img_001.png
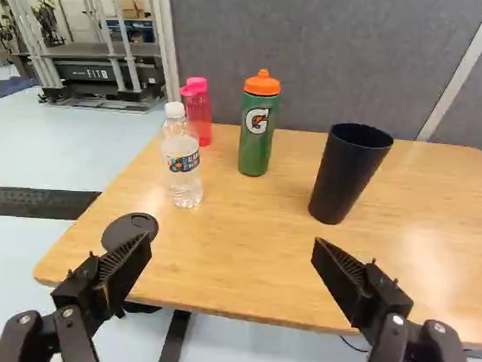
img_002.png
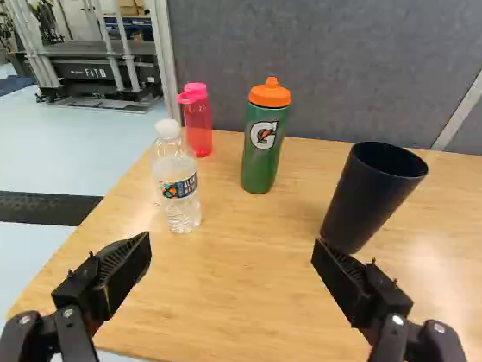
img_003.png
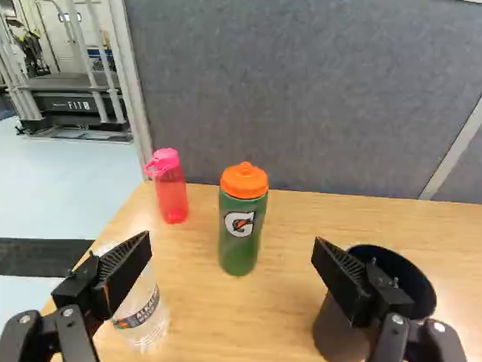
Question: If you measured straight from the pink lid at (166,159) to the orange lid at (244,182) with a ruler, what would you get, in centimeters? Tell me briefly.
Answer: Approximately 19.7 centimetres.

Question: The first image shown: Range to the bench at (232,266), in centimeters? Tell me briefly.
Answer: 31.8 centimetres or so.

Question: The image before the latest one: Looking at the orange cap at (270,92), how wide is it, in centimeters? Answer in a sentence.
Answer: I'd put it at 6.5 centimetres.

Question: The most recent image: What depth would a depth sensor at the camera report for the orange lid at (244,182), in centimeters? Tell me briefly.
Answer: Close to 27.8 centimetres.

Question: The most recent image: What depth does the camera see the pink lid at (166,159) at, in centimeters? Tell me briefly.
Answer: 40.3 centimetres or so.

